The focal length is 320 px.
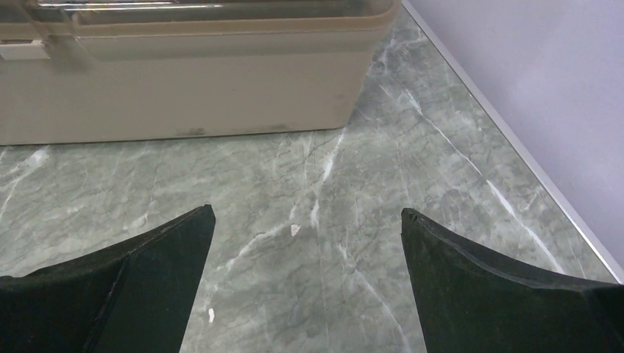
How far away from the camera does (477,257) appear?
3.41 inches

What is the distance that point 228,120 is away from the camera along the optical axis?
235 mm

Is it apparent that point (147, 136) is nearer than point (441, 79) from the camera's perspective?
Yes

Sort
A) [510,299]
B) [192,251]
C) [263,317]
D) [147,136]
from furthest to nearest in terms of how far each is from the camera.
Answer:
1. [147,136]
2. [263,317]
3. [192,251]
4. [510,299]

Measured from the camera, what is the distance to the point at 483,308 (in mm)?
75

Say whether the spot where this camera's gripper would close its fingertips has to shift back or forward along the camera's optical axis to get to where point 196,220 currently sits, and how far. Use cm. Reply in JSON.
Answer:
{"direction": "back", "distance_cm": 2.0}

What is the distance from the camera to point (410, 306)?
19.9 cm

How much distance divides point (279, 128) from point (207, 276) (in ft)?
0.392

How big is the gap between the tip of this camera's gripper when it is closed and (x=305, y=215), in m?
0.080

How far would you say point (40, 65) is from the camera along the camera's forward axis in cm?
17.0

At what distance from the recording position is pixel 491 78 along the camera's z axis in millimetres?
326

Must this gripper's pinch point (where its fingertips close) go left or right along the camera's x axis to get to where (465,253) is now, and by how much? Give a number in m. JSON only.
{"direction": "right", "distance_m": 0.047}

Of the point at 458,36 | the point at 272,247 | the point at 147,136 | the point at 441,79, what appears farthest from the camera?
the point at 458,36

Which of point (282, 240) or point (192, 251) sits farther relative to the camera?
point (282, 240)

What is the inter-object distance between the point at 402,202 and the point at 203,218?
150 millimetres

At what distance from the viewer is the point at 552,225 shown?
0.233 m

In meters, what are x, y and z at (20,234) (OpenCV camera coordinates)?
(-0.199, 0.040, 0.211)

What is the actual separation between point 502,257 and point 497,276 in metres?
0.020

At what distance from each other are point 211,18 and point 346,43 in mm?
74

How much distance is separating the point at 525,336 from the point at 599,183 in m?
0.265

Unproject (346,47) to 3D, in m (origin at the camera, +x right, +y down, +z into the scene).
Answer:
(0.017, -0.075, 0.187)

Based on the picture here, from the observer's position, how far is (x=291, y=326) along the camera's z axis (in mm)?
190

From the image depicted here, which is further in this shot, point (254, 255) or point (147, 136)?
point (147, 136)

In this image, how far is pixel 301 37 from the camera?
17.7 centimetres

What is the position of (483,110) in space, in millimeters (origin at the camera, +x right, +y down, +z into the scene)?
(152, -59, 291)

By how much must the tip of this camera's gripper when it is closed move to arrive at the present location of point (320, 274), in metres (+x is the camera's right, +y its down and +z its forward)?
(0.007, 0.046, 0.058)

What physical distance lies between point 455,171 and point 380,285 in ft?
0.370
